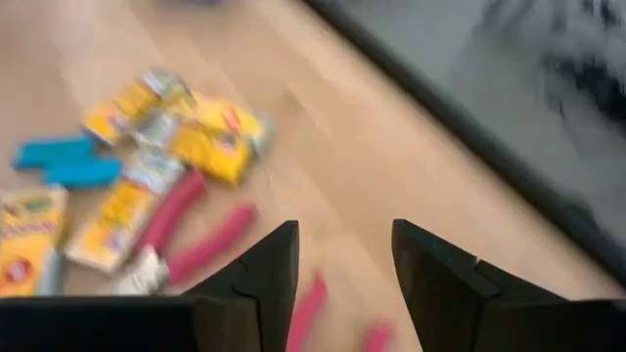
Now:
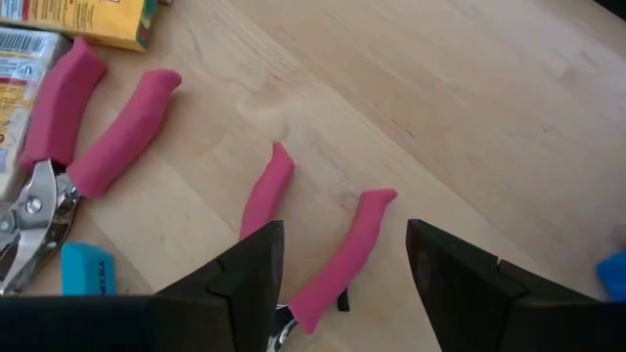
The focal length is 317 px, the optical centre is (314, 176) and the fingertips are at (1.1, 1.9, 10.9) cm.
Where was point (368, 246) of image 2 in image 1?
out of view
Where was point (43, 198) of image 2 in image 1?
[148, 274]
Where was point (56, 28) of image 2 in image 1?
[184, 160]
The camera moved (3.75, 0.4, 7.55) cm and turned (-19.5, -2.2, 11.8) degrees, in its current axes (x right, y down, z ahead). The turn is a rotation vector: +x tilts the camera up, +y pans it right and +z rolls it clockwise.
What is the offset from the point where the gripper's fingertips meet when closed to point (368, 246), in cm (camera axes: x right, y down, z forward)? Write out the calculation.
In image 1: out of view, so can't triangulate
Estimated depth ≈ 14.6 cm
Right of the camera = (x - centre x) × depth / focal length = (368 - 314) × 14.6 / 317 = 2.5 cm
Down from the camera = (y - centre y) × depth / focal length = (246 - 176) × 14.6 / 317 = 3.2 cm
From the fingertips = (right, down, depth) - fingertips = (2.5, 3.2, 14.6) - (1.1, 1.9, 10.9) = (1.4, 1.3, 3.7) cm
Between the fingers? no
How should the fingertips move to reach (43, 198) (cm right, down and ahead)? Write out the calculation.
In image 1: (148, 274)
Lens distortion: small
Corrected for the turn = (148, 274) rotated by (19.5, 2.2, -11.8) degrees = (183, 191)
Shift in x = 183 - 43 = 140 px
Pixels from centre = 183 - 314 = -131 px
Depth = (focal length × move right - pixels from centre × move ahead) / shift = (317 × 3.75 - (-131) × 7.55) / 140 = (1188.75 - (-989.05)) / 140 = 2177.8 / 140 = 15.6 cm
Right of the camera ≈ -13.5 cm
Down from the camera ≈ 1.1 cm
From the fingertips = (right, down, depth) - fingertips = (-13.5, 1.1, 15.6) - (1.1, 1.9, 10.9) = (-14.6, -0.8, 4.7) cm
Between the fingers? no
